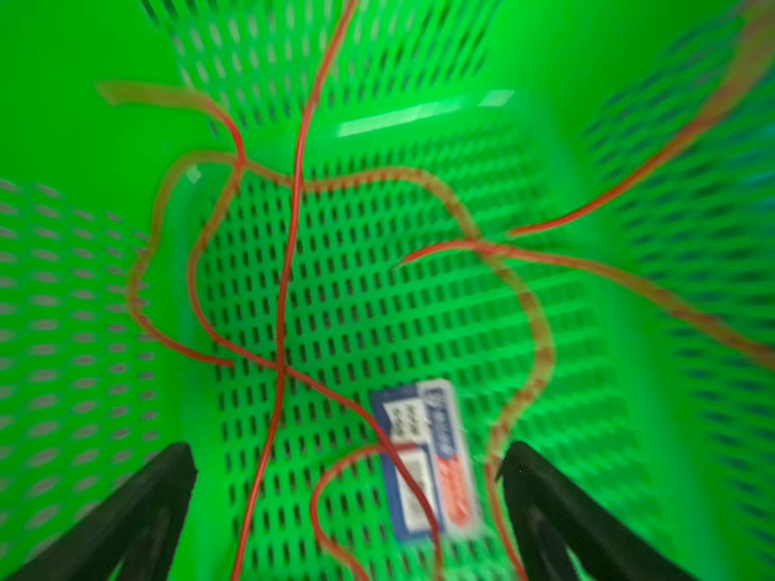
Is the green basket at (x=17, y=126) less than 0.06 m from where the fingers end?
No
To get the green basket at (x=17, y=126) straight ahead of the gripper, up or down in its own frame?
Up
